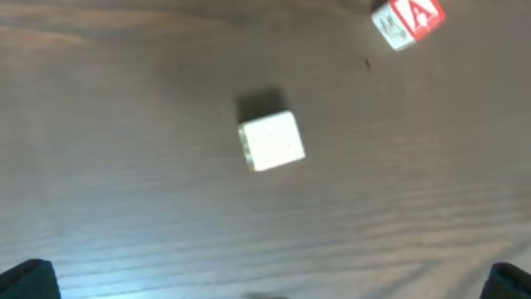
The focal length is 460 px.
What is the distance between the camera and the pale block at (269, 133)? I need it in centimeters. Tell me briefly.

About 27.4 cm.

How broad is the pale block at (269, 133)? I need it in centimeters. Answer in a sentence.

I'd estimate 3.5 cm.

